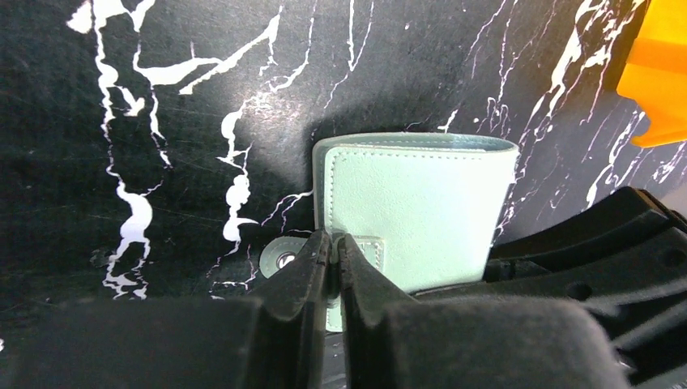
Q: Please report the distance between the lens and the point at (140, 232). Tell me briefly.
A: Roughly 12cm from the viewpoint.
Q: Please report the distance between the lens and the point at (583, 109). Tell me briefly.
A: Roughly 22cm from the viewpoint.
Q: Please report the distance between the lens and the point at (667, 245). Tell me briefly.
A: Roughly 13cm from the viewpoint.
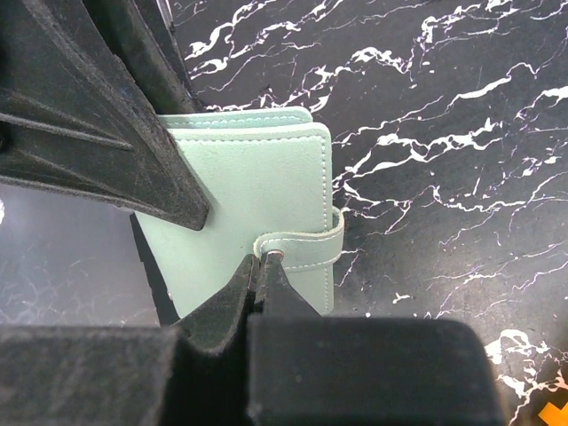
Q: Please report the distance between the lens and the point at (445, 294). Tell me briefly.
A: Roughly 35cm from the viewpoint.
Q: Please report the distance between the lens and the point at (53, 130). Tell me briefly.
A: Roughly 12cm from the viewpoint.
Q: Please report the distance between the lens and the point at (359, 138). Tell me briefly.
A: Roughly 41cm from the viewpoint.
